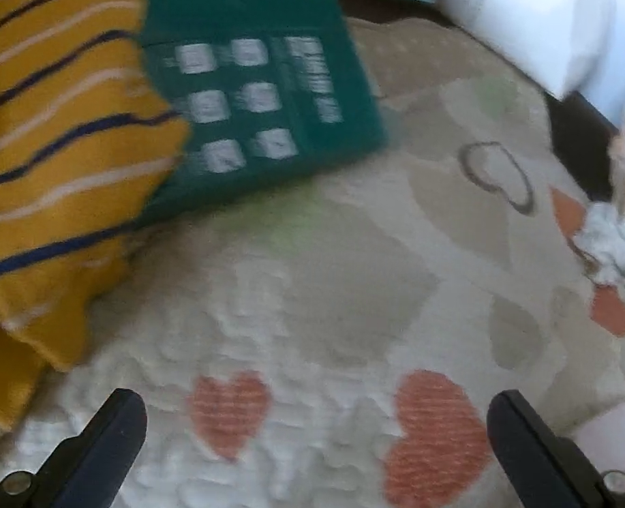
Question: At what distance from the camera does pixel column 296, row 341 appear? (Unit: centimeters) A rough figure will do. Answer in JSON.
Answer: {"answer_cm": 22}

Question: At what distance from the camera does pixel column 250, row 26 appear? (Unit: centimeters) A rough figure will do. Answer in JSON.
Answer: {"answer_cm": 26}

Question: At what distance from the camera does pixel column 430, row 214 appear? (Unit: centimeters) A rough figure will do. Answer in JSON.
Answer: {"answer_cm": 33}

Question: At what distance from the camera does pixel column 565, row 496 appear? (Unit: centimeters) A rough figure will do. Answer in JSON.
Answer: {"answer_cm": 6}

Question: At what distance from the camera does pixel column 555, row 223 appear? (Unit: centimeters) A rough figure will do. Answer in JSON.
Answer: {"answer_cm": 42}

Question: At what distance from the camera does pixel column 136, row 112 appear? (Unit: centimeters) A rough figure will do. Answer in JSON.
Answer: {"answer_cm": 15}

